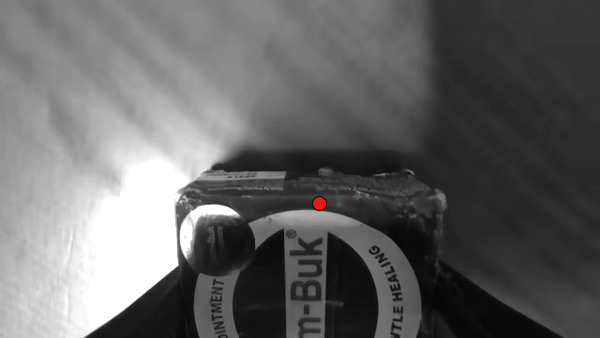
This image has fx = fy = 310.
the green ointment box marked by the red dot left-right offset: right: 5 mm
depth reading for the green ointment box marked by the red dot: 63 mm
